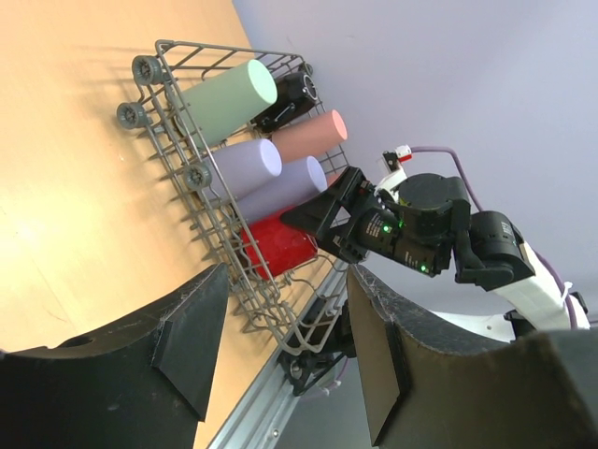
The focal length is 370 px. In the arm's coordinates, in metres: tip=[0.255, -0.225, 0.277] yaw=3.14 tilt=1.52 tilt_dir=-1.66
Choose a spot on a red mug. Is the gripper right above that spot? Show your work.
Red mug: pixel (285, 247)
Where the gripper would land: (3, 362)
Error right in the image ≈ 0.228 m
Error up in the image ≈ 0.180 m
Image right, in the arm's axes = (cos(yaw), sin(yaw)) = (cos(3.14), sin(3.14)) = (-1.000, 0.002)
Image up, in the arm's axes = (-sin(yaw), cos(yaw)) = (-0.002, -1.000)
Move = error right × image right + error up × image up = 0.228 × (-1.000, 0.002) + 0.180 × (-0.002, -1.000) = (-0.228, -0.180) m
Goal = tip + move = (0.255, -0.225) + (-0.228, -0.180) = (0.027, -0.405) m
Distance to move = √((-0.228)² + (-0.180)²) = 0.290 m
Lined up (within 0.02 m)? 0.290 ≥ 0.02, so no
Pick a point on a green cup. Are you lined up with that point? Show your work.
Green cup: pixel (229, 98)
Where the gripper would land: (3, 362)
Error right in the image ≈ 0.085 m
Error up in the image ≈ 0.325 m
Image right, in the arm's axes = (cos(yaw), sin(yaw)) = (cos(3.14), sin(3.14)) = (-1.000, 0.002)
Image up, in the arm's axes = (-sin(yaw), cos(yaw)) = (-0.002, -1.000)
Move = error right × image right + error up × image up = 0.085 × (-1.000, 0.002) + 0.325 × (-0.002, -1.000) = (-0.086, -0.325) m
Goal = tip + move = (0.255, -0.225) + (-0.086, -0.325) = (0.169, -0.550) m
Distance to move = √((-0.086)² + (-0.325)²) = 0.336 m
Lined up (within 0.02 m)? 0.336 ≥ 0.02, so no
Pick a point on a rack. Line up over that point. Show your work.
Rack: pixel (263, 308)
Where the gripper would land: (3, 362)
Error right in the image ≈ 0.242 m
Error up in the image ≈ 0.110 m
Image right, in the arm's axes = (cos(yaw), sin(yaw)) = (cos(3.14), sin(3.14)) = (-1.000, 0.002)
Image up, in the arm's axes = (-sin(yaw), cos(yaw)) = (-0.002, -1.000)
Move = error right × image right + error up × image up = 0.242 × (-1.000, 0.002) + 0.110 × (-0.002, -1.000) = (-0.242, -0.110) m
Goal = tip + move = (0.255, -0.225) + (-0.242, -0.110) = (0.013, -0.335) m
Distance to move = √((-0.242)² + (-0.110)²) = 0.266 m
Lined up already (within 0.02 m)? 0.266 ≥ 0.02, so no
